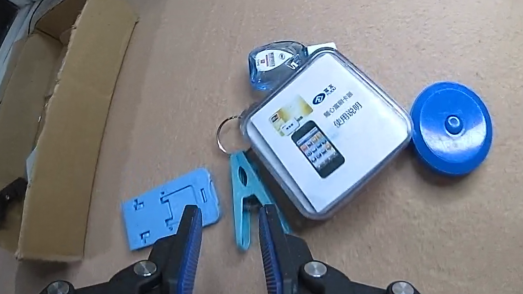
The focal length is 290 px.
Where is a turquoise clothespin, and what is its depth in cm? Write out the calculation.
Position in the image: (250, 193)
Edge pixels: (233, 201), (273, 199)
Apparent span = sqrt((273 - 233)^2 + (201 - 199)^2) = 40 px
Real span: about 2.3 cm
Distance = focal length * real span / apparent span = 290 * 2.3 / 40 = 16.7 cm
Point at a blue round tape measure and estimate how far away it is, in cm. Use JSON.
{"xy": [451, 117], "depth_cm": 11.5}
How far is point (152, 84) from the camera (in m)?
0.236
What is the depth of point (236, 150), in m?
0.182
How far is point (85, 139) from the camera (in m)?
0.224
